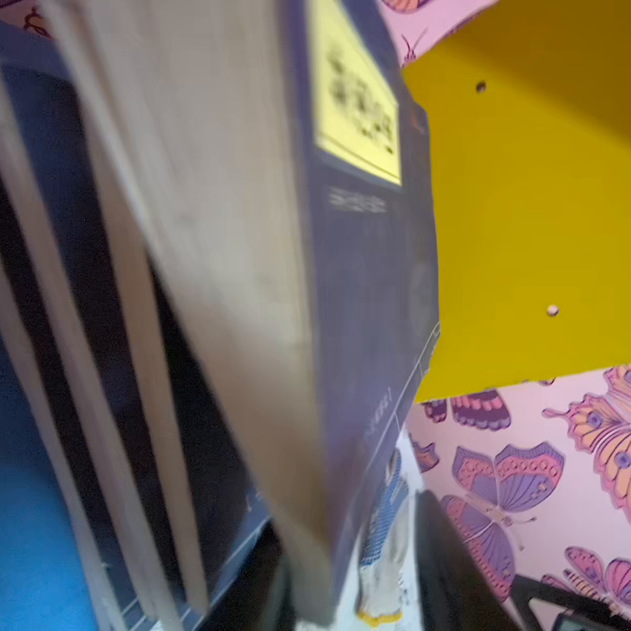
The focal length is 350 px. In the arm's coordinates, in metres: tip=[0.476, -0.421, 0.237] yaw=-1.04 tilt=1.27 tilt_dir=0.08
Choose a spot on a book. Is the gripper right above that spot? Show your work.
Book: at (261, 123)
Going straight down, the gripper lands at: (355, 512)
Gap right in the picture ≈ -0.071 m
Gap up in the picture ≈ 0.041 m
Picture right, in the arm's axes = (cos(yaw), sin(yaw)) = (cos(-1.04), sin(-1.04)) = (0.506, -0.862)
Picture up, in the arm's axes = (-sin(yaw), cos(yaw)) = (0.862, 0.506)
Move = gap right × picture right + gap up × picture up = -0.071 × (0.506, -0.862) + 0.041 × (0.862, 0.506) = (-0.001, 0.082) m
Target = tip + move = (0.476, -0.421) + (-0.001, 0.082) = (0.475, -0.339) m
Distance to move = √((-0.001)² + 0.082²) = 0.082 m
Lined up (within 0.02 m)? 0.082 ≥ 0.02, so no
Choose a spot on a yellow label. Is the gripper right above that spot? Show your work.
Yellow label: at (355, 106)
Going straight down, the gripper lands at: (355, 512)
Gap right in the picture ≈ -0.045 m
Gap up in the picture ≈ 0.083 m
Picture right, in the arm's axes = (cos(yaw), sin(yaw)) = (cos(-1.04), sin(-1.04)) = (0.506, -0.862)
Picture up, in the arm's axes = (-sin(yaw), cos(yaw)) = (0.862, 0.506)
Move = gap right × picture right + gap up × picture up = -0.045 × (0.506, -0.862) + 0.083 × (0.862, 0.506) = (0.049, 0.081) m
Target = tip + move = (0.476, -0.421) + (0.049, 0.081) = (0.525, -0.340) m
Distance to move = √(0.049² + 0.081²) = 0.095 m
Lined up (within 0.02 m)? 0.095 ≥ 0.02, so no
